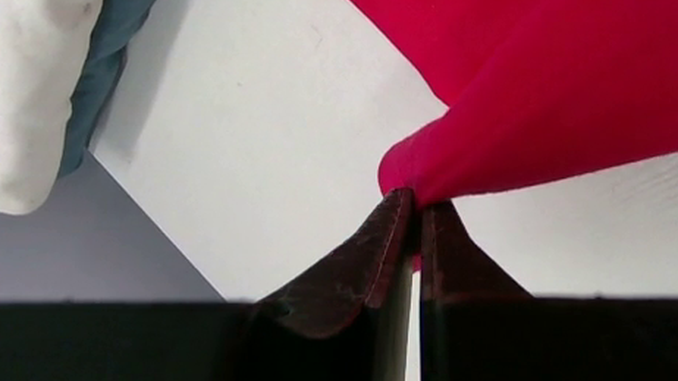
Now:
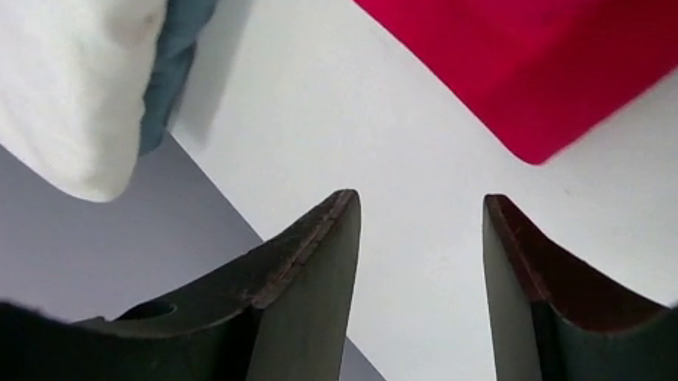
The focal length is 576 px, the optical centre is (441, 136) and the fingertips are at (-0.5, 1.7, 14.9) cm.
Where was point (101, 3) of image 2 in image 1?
out of view
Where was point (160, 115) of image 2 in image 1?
[85, 127]
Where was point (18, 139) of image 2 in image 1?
out of view
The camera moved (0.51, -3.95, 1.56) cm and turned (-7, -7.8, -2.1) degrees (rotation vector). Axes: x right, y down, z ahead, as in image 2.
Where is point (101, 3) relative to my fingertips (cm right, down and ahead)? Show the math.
Match in image 1: out of view, so can't triangulate
Estimated depth ≈ 19.2 cm
Right of the camera ≈ -11.5 cm
Down from the camera ≈ -4.5 cm
Offset = (right, down, depth) − fingertips = (-11.5, -4.5, 19.2) − (-0.5, 1.7, 14.9) = (-11.0, -6.2, 4.3) cm
Between the fingers? no
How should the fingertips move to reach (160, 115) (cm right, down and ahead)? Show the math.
Match in image 1: (85, 127)
Lens distortion: small
Without the rotation = (85, 127) rotated by (7, 7.8, 2.1) degrees = (184, 48)
Parallax in y = 48 − 115 = -67 px
Pixels from centre = 48 − 136 = -88 px
Depth = (focal length × move down − pixels from centre × move ahead) / parallax = (576 × (-3.95) − (-88) × 1.56) / (-67) = (-2275.2 − (-137.28)) / (-67) = -2137.92 / (-67) = 31.9 cm
Right of the camera = (x − centre x) × depth / focal length = (160 − 441) × 31.9 / 576 = -15.6 cm
Down from the camera = (y − centre y) × depth / focal length = (115 − 136) × 31.9 / 576 = -1.2 cm
Offset = (right, down, depth) − fingertips = (-15.6, -1.2, 31.9) − (-0.5, 1.7, 14.9) = (-15.1, -2.9, 17.0) cm
Between the fingers? no
